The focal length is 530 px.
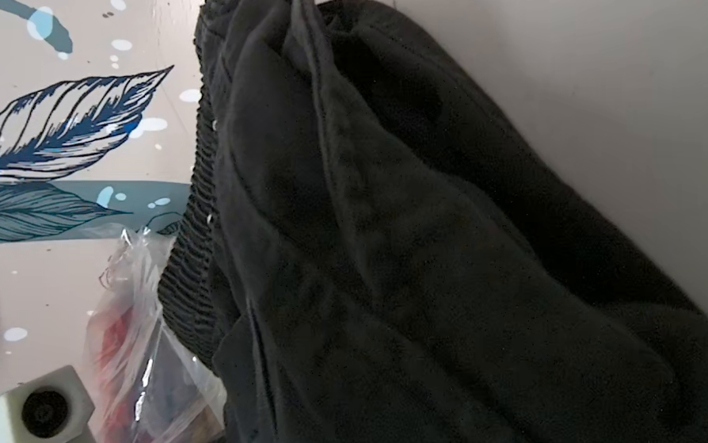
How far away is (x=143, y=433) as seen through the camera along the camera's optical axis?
0.565 m

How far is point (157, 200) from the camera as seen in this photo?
66.7cm

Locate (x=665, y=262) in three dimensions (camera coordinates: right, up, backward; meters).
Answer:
(0.066, -0.008, -0.103)

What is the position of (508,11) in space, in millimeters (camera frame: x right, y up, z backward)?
(44, 55, -141)

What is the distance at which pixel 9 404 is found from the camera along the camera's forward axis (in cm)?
27.8

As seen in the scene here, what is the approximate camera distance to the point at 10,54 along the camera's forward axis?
51.6 cm

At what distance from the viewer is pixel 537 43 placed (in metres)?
0.132

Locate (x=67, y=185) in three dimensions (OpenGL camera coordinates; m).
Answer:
(-0.291, 0.040, -0.626)

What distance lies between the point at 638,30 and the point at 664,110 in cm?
1.7

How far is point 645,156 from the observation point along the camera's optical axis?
0.105 metres

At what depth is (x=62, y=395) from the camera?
29.6 centimetres

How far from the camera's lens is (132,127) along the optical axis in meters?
0.593

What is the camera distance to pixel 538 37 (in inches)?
5.15

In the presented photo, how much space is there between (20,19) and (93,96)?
83mm
